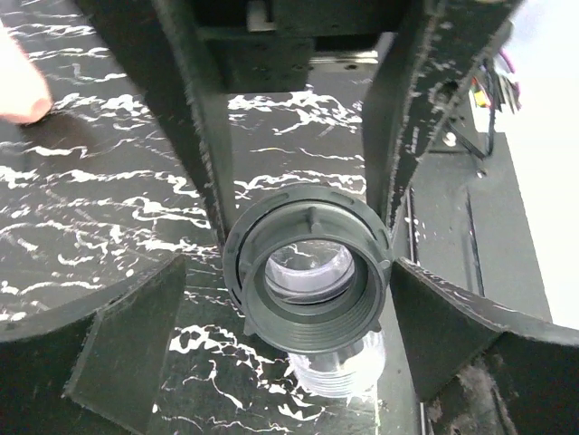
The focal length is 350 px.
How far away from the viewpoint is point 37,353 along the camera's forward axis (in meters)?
0.063

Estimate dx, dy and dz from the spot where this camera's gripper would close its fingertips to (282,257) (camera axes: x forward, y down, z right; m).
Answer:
(0.221, 0.019, -0.007)

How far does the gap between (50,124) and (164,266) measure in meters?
0.471

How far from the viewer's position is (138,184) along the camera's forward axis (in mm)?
423

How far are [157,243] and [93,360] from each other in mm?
320

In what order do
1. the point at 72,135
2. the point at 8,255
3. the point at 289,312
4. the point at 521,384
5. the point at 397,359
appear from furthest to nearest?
1. the point at 72,135
2. the point at 8,255
3. the point at 397,359
4. the point at 289,312
5. the point at 521,384

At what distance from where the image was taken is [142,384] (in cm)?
10.8

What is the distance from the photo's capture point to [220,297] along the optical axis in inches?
13.91

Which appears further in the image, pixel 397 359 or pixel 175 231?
pixel 175 231

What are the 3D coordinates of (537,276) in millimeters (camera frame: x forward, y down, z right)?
(341, 55, 242)

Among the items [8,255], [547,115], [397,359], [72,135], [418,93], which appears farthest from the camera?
[72,135]

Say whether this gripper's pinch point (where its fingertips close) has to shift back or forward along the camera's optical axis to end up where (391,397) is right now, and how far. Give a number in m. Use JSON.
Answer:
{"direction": "forward", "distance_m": 0.160}

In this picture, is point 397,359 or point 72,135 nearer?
point 397,359

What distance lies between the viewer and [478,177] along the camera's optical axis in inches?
15.60

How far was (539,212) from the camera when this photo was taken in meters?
0.374

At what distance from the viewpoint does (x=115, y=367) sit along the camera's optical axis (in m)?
0.091

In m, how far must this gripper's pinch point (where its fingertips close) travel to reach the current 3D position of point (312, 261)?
0.219

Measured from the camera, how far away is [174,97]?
4.03 inches

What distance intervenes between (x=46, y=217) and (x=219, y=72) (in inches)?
14.85

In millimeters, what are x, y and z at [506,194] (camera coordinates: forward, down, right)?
(384, -29, 237)

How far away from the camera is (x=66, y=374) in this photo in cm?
7.1

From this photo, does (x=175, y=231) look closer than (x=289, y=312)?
No

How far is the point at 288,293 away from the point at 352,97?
1.262ft

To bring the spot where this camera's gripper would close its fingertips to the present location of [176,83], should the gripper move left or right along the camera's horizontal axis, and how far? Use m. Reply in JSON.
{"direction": "left", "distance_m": 0.030}

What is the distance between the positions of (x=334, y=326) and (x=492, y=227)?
30.4cm

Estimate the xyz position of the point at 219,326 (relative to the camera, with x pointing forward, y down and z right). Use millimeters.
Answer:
(341, 102, -69)

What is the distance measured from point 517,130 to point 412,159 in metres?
0.393
